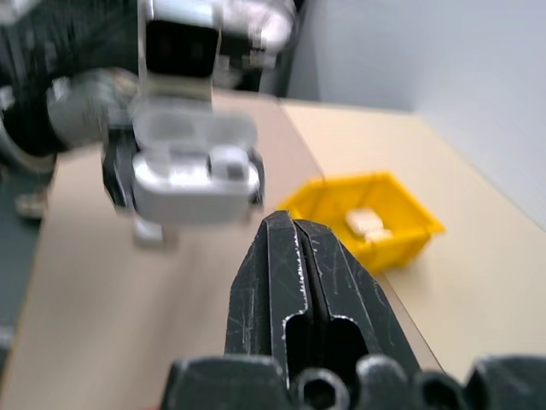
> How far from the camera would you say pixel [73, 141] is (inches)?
10.7
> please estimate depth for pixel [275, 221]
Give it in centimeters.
8.6
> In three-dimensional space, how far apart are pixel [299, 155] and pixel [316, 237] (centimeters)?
50.4
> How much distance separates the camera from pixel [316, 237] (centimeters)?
7.6
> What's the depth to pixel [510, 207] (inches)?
23.8
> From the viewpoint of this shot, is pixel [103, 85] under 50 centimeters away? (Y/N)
Y
